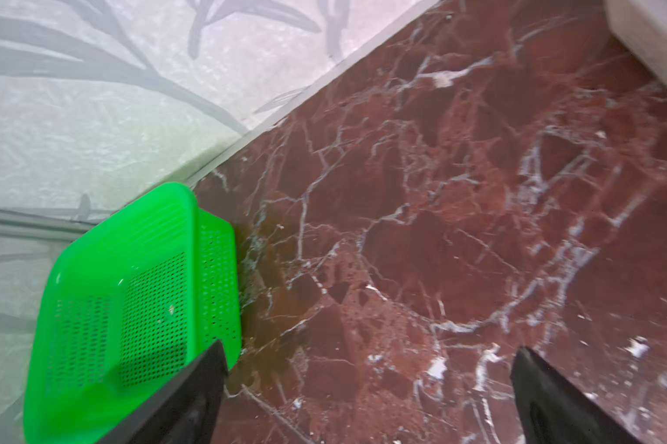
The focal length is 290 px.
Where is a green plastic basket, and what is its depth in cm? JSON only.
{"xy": [139, 313], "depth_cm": 50.4}
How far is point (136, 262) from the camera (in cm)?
51.9
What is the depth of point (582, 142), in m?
0.271
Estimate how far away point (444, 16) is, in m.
0.370
